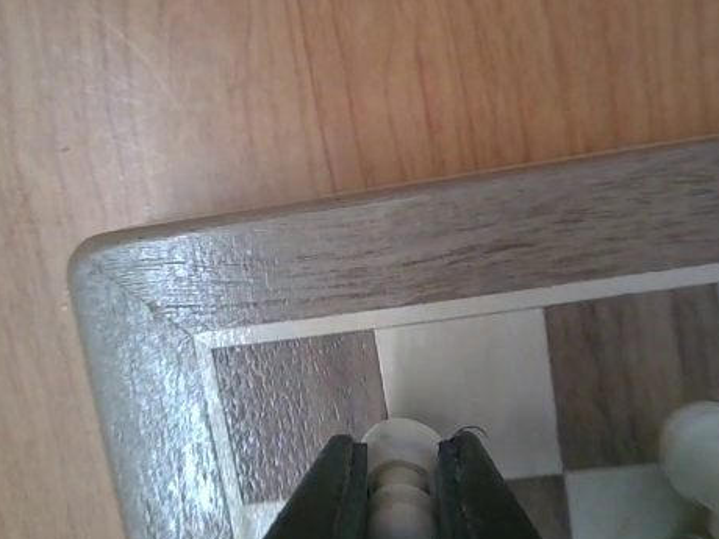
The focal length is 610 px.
The depth at the spot at (42,180) is 13.8 cm.
The straight-line distance between the spot at (42,180) and the spot at (324,75) is 6.7 cm.
A straight line from the spot at (296,517) to the spot at (189,60) would be 9.9 cm long.
Out of the spot at (296,517) and the spot at (633,197), the one further from the camera is the spot at (633,197).
